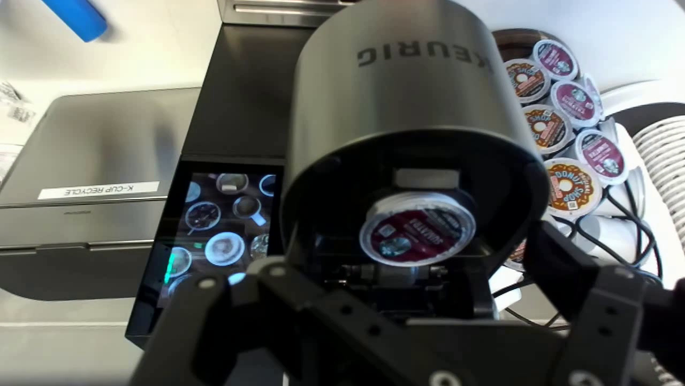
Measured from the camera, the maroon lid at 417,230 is 17 centimeters away.
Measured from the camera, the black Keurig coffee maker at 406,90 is 15 centimeters away.
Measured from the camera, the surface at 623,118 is 52 centimeters away.
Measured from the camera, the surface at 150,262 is 23 centimeters away.
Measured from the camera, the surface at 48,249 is 35 centimeters away.
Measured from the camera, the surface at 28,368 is 53 centimeters away.
